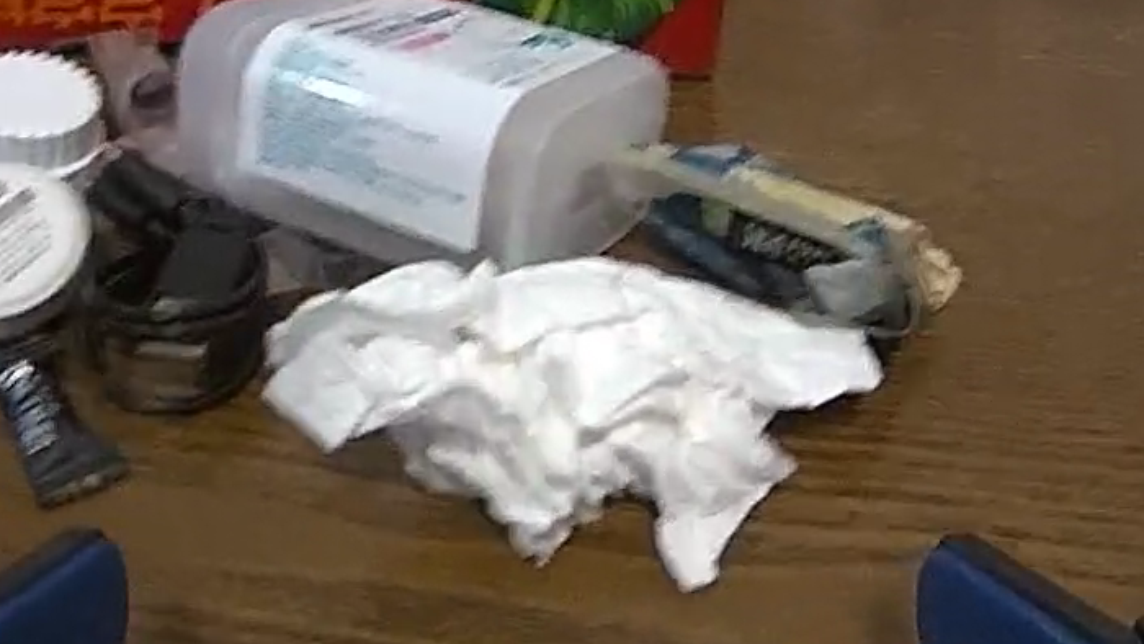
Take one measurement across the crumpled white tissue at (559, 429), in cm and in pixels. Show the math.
True size ≈ 5.3 cm
Opposite edges: (530, 562), (599, 254)
Apparent size = √((599 − 530)² + (562 − 254)²) = 316 px
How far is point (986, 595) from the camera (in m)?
0.12
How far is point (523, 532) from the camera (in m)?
0.18
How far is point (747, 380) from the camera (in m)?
0.20
